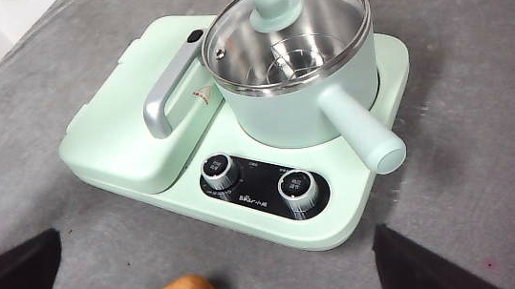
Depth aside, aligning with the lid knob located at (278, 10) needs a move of 53 millimetres right and 40 millimetres up.
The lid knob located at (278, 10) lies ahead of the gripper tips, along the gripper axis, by 284 millimetres.
